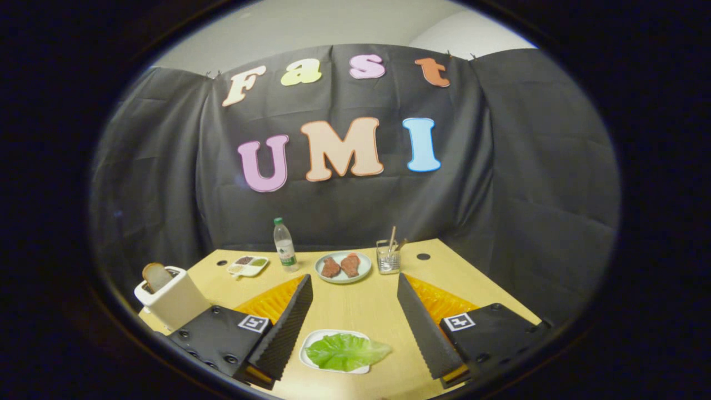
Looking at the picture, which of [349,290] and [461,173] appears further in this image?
[461,173]

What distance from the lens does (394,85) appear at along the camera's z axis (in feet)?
2.474

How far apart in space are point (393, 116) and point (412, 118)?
102mm

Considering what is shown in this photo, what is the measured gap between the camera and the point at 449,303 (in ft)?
0.293

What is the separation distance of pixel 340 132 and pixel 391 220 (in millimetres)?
566

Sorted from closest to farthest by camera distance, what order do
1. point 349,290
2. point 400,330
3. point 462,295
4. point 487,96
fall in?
point 400,330
point 462,295
point 349,290
point 487,96

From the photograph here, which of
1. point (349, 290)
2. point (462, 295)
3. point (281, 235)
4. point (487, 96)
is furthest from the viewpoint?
point (487, 96)

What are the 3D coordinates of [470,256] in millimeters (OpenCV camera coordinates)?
(665, 338, 920)

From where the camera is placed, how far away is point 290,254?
0.623 m

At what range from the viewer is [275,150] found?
80.8 centimetres

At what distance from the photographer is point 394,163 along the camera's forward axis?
85.2cm

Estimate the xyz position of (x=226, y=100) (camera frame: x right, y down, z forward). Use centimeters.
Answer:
(-83.1, -76.2, 69.8)

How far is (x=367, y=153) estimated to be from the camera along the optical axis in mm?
836

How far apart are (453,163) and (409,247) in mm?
533

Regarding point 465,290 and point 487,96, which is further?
point 487,96

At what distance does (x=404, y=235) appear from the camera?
910mm

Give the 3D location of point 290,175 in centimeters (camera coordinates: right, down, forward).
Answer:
(-34.6, -17.9, 84.2)

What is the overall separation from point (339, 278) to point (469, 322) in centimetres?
58.9

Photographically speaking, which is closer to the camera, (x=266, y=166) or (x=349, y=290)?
(x=349, y=290)

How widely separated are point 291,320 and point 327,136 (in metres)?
0.870

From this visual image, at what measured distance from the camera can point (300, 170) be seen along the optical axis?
2.753 ft

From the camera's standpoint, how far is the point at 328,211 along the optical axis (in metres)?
0.894

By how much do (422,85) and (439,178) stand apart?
2.020 ft
